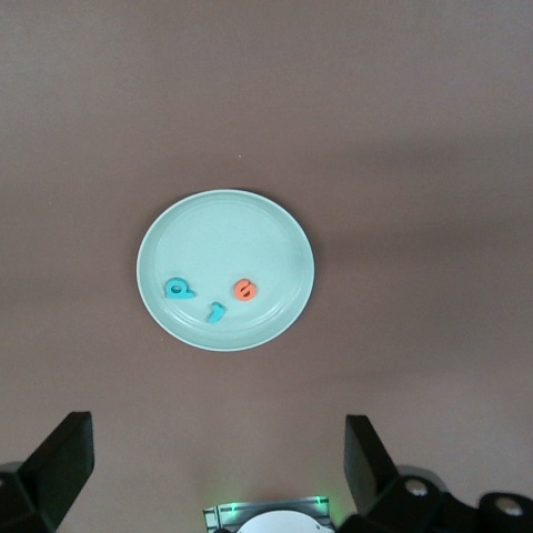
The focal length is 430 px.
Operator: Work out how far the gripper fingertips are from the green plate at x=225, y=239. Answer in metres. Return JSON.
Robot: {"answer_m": 0.338}
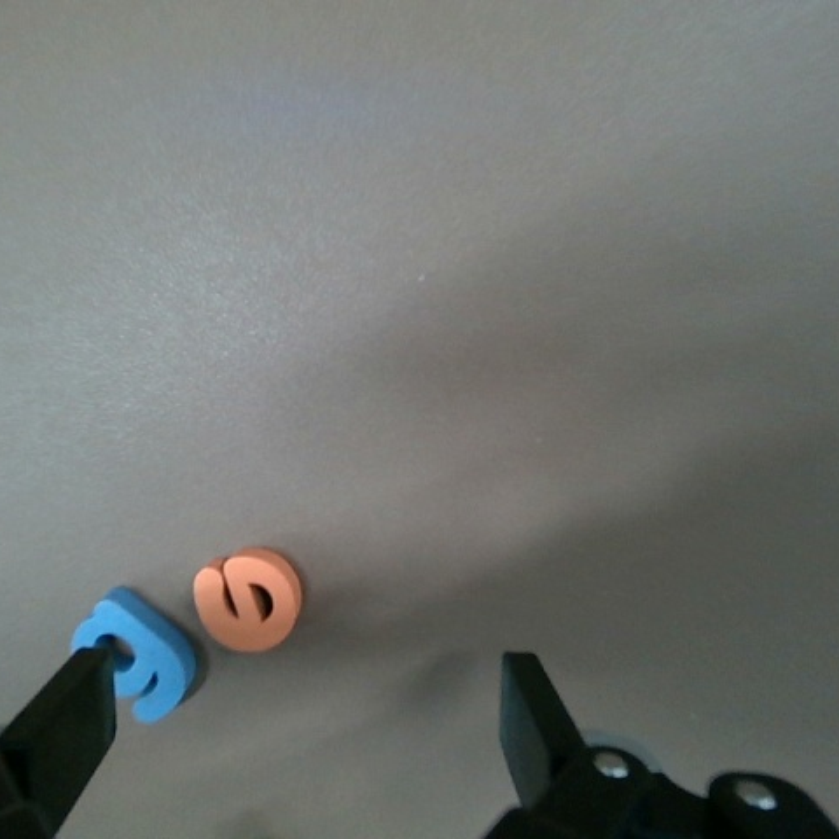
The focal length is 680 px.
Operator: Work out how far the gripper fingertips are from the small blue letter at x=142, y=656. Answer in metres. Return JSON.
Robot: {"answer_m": 0.047}
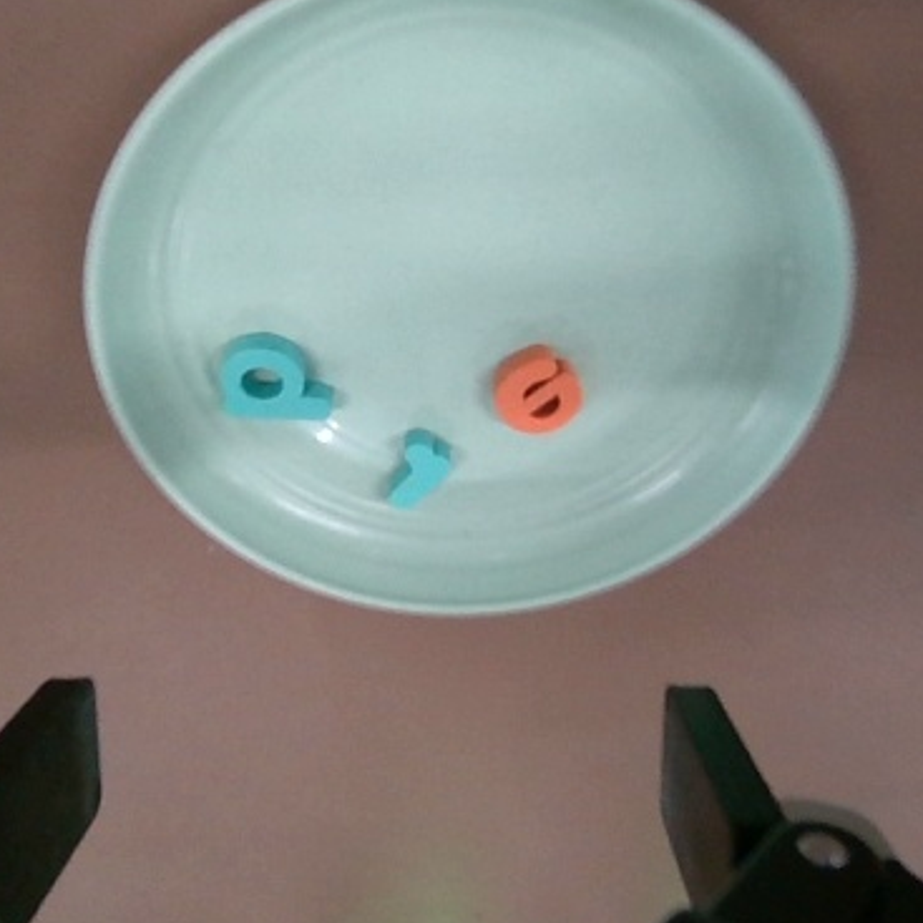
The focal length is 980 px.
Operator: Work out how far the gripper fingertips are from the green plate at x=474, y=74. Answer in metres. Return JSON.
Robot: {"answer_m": 0.149}
